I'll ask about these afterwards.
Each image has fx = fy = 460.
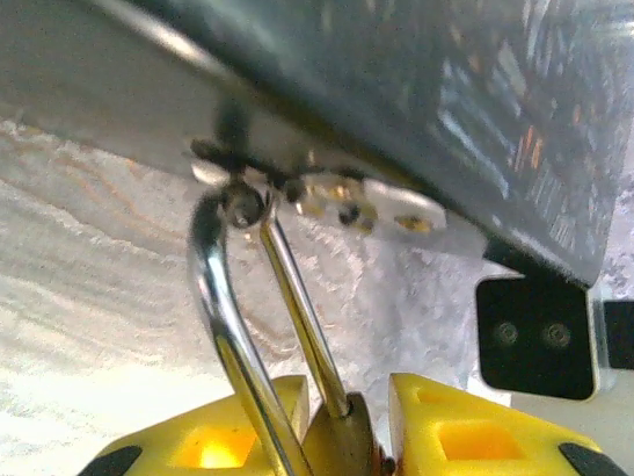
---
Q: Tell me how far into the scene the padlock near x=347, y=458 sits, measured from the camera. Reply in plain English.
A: The padlock near x=347, y=458 is at a depth of 75 millimetres.
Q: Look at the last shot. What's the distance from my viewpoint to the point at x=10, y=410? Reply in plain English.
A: The photo places the point at x=10, y=410 at a depth of 100 millimetres.
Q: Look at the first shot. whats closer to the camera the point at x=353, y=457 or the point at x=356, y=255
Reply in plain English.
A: Of the point at x=353, y=457 and the point at x=356, y=255, the one in front from the camera's view is the point at x=353, y=457.
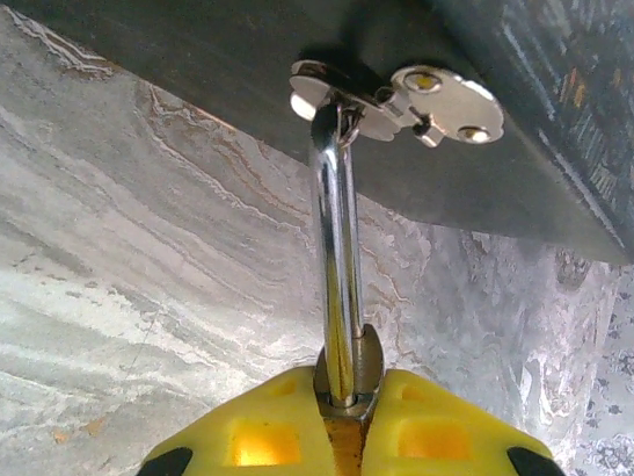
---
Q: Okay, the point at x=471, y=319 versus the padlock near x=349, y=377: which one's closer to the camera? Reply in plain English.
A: In the comparison between the point at x=471, y=319 and the padlock near x=349, y=377, the closer to the camera is the padlock near x=349, y=377.
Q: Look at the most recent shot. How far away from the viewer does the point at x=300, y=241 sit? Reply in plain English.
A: The point at x=300, y=241 appears at a camera distance of 153 millimetres.
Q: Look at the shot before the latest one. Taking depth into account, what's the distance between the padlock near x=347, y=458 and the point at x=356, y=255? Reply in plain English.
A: The point at x=356, y=255 lies at a distance from the padlock near x=347, y=458 of about 116 millimetres.
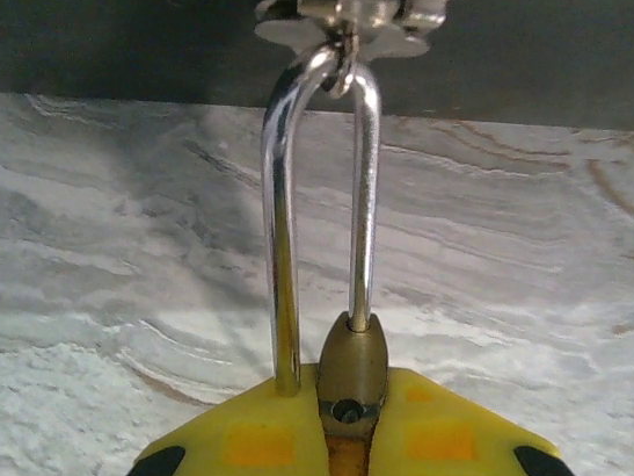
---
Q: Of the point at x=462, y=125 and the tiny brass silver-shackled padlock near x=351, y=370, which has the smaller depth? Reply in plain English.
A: Depth-wise, of the point at x=462, y=125 and the tiny brass silver-shackled padlock near x=351, y=370, the nearer is the tiny brass silver-shackled padlock near x=351, y=370.
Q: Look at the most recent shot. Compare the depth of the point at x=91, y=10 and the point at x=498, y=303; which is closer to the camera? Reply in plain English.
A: For the point at x=91, y=10 versus the point at x=498, y=303, closer to the camera is the point at x=91, y=10.
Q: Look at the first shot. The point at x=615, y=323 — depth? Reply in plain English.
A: The depth of the point at x=615, y=323 is 144 millimetres.
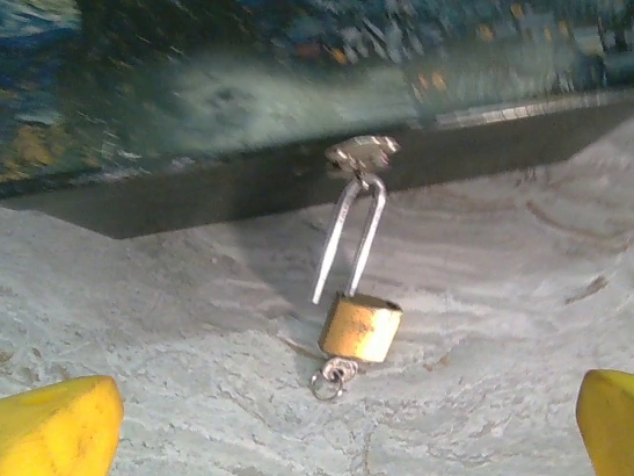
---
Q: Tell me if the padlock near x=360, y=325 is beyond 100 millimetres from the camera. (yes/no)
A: Yes
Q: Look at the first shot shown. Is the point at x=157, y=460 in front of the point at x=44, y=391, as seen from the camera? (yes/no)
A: Yes
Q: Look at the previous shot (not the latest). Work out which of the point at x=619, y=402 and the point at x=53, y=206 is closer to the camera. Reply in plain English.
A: Between the point at x=619, y=402 and the point at x=53, y=206, the one that comes first in depth is the point at x=53, y=206.
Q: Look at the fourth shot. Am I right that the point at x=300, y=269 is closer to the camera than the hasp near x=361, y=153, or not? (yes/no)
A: No
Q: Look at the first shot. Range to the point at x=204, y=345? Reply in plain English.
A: The z-distance from the camera to the point at x=204, y=345 is 136 millimetres.
